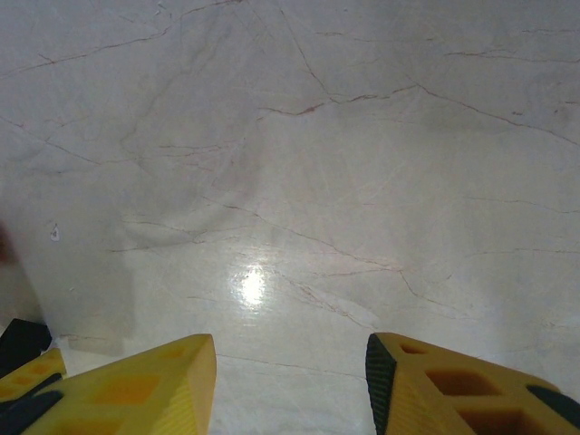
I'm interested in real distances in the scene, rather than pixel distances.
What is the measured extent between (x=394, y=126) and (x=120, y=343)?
0.665 feet

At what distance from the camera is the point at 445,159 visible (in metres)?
0.156

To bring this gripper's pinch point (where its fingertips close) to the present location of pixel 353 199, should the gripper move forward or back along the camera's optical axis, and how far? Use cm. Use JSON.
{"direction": "forward", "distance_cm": 7.5}

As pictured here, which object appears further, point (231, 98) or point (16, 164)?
point (16, 164)

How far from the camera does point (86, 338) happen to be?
0.224 meters

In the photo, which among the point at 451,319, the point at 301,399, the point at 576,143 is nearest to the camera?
the point at 576,143

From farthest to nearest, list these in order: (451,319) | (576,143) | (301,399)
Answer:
(301,399) → (451,319) → (576,143)

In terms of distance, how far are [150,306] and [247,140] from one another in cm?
11.5

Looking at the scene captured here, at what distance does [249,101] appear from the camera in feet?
0.527

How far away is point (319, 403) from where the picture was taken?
212mm

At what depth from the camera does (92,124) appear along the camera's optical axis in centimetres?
17.6

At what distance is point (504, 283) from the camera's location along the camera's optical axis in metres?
0.170

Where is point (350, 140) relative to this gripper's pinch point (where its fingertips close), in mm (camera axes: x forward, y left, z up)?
(67, -27, 70)

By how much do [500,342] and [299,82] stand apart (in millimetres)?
163

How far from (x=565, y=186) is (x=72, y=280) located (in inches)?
10.20

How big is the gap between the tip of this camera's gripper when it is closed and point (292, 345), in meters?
0.114

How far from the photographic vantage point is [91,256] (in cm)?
20.3

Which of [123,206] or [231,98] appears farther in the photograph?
[123,206]

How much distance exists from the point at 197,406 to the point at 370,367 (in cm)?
4.3

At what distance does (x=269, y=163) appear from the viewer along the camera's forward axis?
169 mm

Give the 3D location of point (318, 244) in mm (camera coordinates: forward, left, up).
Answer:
(178, -16, -13)

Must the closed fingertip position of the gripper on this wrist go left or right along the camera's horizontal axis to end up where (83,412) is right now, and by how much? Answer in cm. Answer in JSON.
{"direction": "left", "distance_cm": 3.4}

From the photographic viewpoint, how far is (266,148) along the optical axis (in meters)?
0.167

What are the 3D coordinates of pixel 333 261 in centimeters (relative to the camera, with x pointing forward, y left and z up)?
(18.0, -2.4, -2.2)

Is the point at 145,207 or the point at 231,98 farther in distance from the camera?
the point at 145,207

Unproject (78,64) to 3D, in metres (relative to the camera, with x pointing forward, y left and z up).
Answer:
(0.168, 0.099, 0.073)
